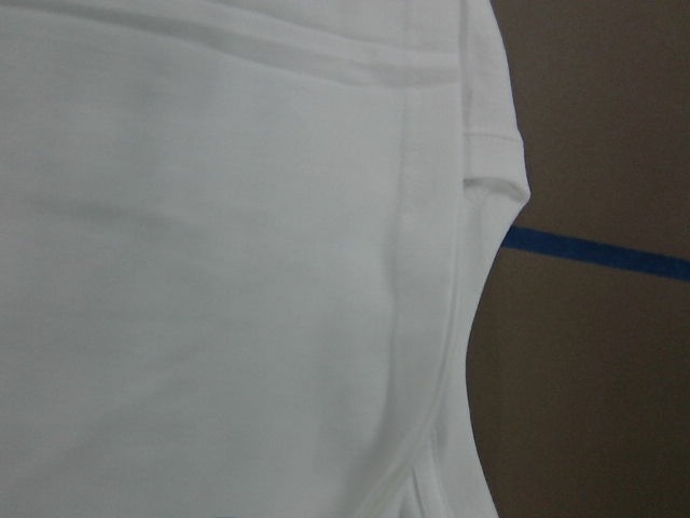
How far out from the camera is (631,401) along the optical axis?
20.6 cm

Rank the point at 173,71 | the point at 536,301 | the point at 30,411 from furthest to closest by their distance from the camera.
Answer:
the point at 536,301
the point at 173,71
the point at 30,411

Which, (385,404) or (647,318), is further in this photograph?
(647,318)

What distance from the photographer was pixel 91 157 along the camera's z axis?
0.548 ft

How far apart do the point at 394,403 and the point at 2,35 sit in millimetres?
183

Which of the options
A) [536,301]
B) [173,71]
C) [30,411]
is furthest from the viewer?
[536,301]

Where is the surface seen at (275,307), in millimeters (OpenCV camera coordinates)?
(-25, 17, 174)

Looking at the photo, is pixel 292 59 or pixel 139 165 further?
pixel 292 59

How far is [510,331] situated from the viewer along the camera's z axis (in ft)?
0.648

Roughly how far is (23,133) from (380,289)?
13.1cm

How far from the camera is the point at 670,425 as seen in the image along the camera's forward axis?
20.9 centimetres

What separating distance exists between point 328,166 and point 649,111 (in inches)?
6.28

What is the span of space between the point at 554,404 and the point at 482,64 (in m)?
0.144

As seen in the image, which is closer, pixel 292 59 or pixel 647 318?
pixel 292 59

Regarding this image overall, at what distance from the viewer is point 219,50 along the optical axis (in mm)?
185

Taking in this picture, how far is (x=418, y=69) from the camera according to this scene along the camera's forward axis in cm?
20.6

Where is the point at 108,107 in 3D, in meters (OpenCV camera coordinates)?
(-0.082, -0.052, 0.172)

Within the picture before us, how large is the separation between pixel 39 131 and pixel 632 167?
0.239m

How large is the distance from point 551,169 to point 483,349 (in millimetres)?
84

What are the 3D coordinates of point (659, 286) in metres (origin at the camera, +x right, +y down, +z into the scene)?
(0.138, 0.013, 0.219)

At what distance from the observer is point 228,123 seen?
181 mm

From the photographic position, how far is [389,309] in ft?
0.600

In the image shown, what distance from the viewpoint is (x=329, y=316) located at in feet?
0.578
